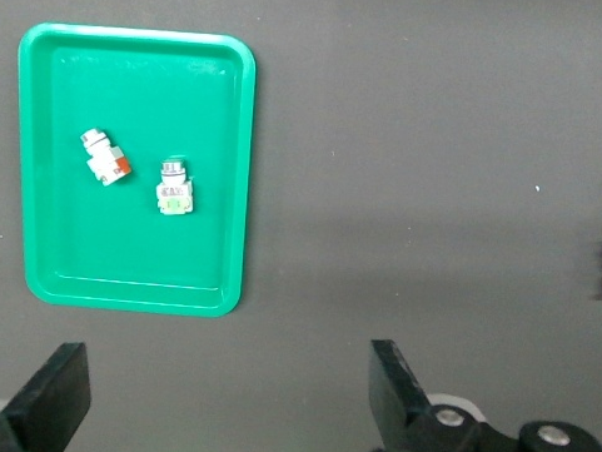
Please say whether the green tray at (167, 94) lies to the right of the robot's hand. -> No.
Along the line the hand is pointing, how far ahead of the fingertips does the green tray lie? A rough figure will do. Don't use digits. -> Sixteen inches.
